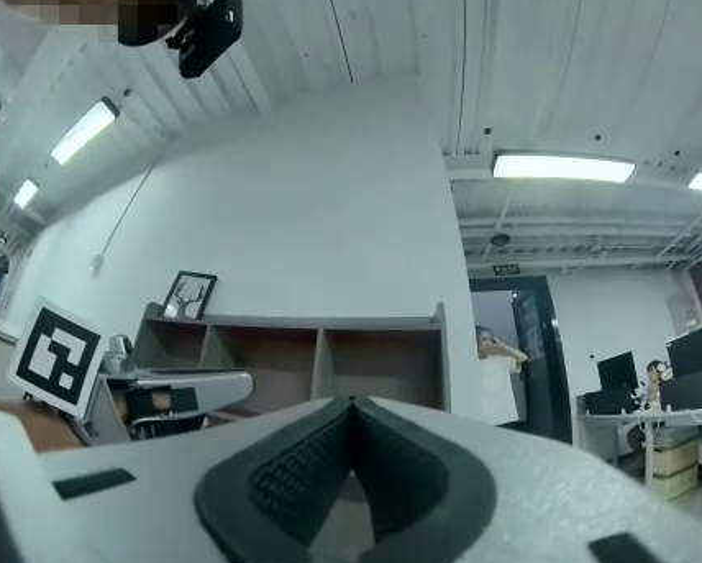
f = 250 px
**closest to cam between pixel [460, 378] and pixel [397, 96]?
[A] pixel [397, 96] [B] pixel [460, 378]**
[B] pixel [460, 378]

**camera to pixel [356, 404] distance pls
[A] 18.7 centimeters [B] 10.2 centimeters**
[B] 10.2 centimeters

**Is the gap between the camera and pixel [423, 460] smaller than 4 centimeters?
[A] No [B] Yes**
[A] No

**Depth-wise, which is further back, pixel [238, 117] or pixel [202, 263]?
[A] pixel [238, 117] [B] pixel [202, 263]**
[A] pixel [238, 117]

